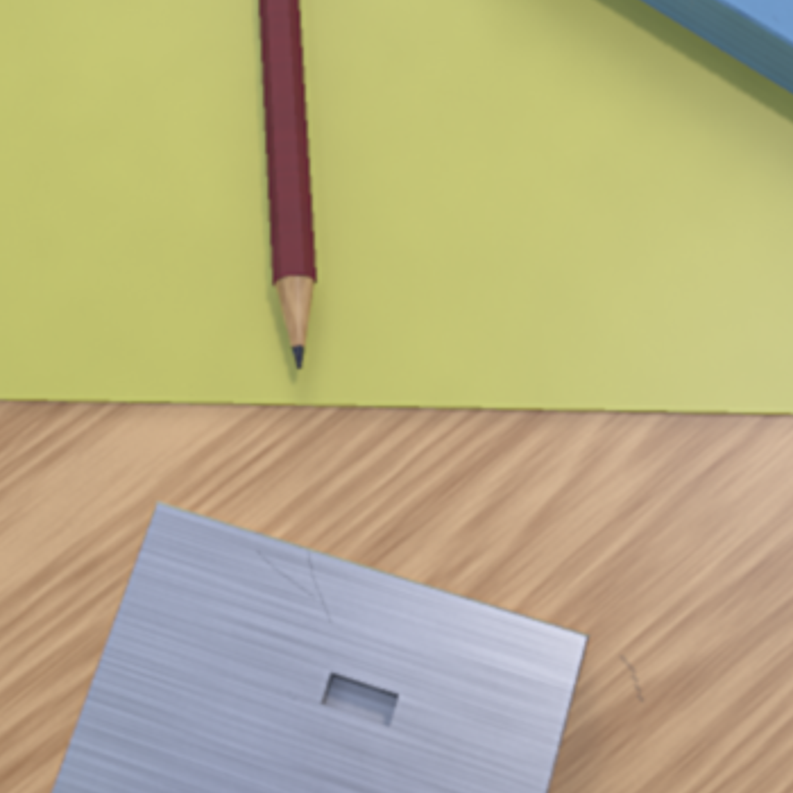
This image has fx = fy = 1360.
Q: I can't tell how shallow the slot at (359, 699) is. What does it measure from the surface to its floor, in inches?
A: around 0.3 in
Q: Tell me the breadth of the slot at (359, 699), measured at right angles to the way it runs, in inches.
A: around 0.2 in
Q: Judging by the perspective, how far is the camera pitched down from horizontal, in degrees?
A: around 72°
